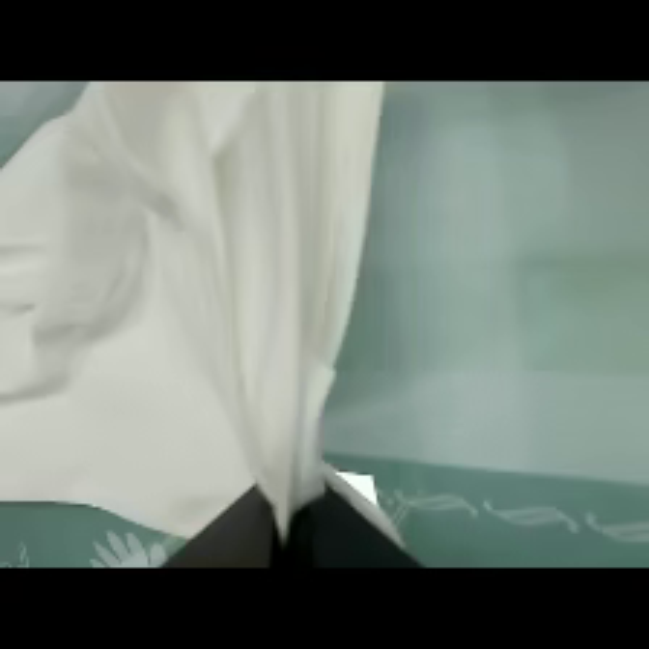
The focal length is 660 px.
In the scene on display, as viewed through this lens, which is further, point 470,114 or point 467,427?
point 467,427

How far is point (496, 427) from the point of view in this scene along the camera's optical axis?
0.224m

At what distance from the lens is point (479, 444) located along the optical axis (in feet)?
0.759

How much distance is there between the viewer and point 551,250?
0.606 ft

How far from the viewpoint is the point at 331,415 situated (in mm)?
264

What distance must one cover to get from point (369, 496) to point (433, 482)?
3.3cm

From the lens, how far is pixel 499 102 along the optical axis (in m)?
0.176

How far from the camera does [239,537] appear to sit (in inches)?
5.71

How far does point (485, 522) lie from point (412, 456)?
0.036 meters

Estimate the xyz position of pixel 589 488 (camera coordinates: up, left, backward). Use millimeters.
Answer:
(-41, -100, -217)

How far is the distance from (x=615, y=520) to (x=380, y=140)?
14.3cm

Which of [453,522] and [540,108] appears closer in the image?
[540,108]

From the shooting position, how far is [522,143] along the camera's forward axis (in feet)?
0.582

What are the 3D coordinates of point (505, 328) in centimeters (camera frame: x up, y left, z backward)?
(1.0, -6.9, -20.5)

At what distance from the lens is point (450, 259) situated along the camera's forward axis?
0.203 meters

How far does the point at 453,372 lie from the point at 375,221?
0.186ft

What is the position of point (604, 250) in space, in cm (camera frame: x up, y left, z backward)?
(3.0, -8.6, -17.7)

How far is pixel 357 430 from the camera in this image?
0.854ft

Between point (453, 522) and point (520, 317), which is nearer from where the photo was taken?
point (520, 317)

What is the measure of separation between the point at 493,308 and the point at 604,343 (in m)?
0.032

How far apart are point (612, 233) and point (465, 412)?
0.256ft
